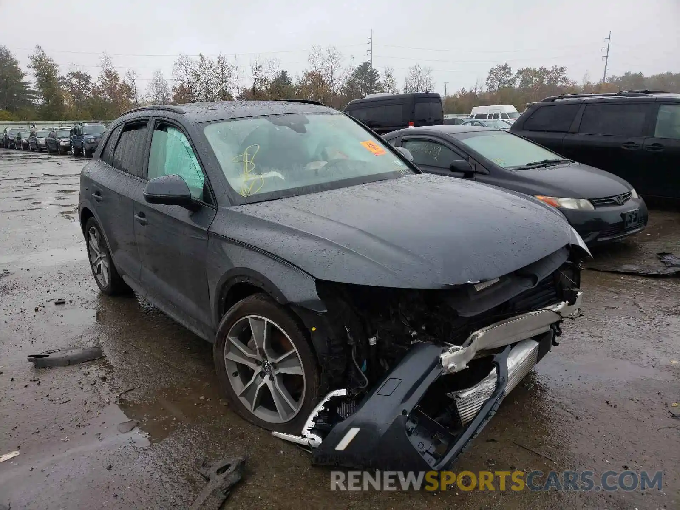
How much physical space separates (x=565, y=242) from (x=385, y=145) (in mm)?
1866

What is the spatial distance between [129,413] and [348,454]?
5.41 feet

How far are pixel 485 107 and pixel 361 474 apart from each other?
1329 inches

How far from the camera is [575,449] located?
2.68 metres

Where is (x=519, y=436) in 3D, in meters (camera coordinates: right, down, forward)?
(0.99, 1.00, 2.81)

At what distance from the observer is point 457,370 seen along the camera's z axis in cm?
231

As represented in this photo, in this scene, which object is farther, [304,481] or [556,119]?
[556,119]

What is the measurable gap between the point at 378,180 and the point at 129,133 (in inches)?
91.4

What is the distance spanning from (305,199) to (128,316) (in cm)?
259

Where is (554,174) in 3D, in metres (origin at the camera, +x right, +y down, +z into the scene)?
(2.55, -0.96, 6.09)

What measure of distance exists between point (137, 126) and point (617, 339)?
13.9ft

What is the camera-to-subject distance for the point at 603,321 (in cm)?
428

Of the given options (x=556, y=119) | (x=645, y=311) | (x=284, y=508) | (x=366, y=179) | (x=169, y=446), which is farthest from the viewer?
(x=556, y=119)

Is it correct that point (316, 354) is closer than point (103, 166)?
Yes

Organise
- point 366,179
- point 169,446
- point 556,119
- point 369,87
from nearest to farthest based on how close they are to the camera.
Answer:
1. point 169,446
2. point 366,179
3. point 556,119
4. point 369,87

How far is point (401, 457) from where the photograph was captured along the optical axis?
2.18 meters

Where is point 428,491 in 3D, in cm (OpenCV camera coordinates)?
(42, 112, 243)

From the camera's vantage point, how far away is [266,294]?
2729mm

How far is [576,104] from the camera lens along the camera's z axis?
8.45 m

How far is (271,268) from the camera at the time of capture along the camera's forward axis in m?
2.61

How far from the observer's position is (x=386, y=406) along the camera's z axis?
87.0 inches

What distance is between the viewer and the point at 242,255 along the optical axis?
2.80m

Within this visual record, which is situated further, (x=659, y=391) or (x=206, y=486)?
(x=659, y=391)
